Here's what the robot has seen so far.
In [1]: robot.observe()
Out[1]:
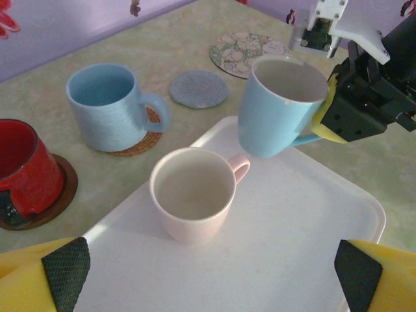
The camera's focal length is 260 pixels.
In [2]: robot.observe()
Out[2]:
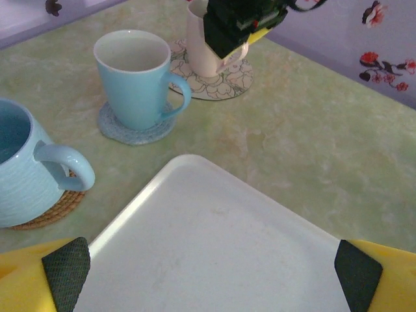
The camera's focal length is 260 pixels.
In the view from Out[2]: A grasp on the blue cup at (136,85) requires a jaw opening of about 8.5 centimetres.
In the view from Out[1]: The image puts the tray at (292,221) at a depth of 33.0 centimetres.
